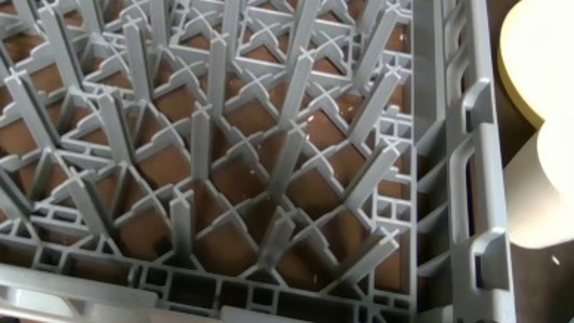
- Give me the range from the camera to the spot at [71, 102]. Give it in inches. Tell me briefly.
- About 13.3 inches.
- Using depth, how far is the spot at [71, 240] from the spot at [71, 102] in inches? Tell me briefly.
- Around 4.1 inches.
- How far would I have to move to get from the spot at [104, 279] to the spot at [275, 234] in a straight line in inches? Tell me briefly.
- About 4.6 inches.
- What's the z-distance of the spot at [204, 60] from the camera in inches? Tell me briefly.
- Close to 14.7 inches.
- Which lies at a shorter distance from the camera: the spot at [275, 234] or the spot at [133, 111]? Tell me briefly.
- That would be the spot at [275, 234].
- Camera-to-spot at [71, 240] range in inches? Tell me briefly.
- Its depth is about 11.6 inches.
- How far into the scene is the spot at [469, 302], counting from the camera in inches? Tell me briefly.
- 9.8 inches.
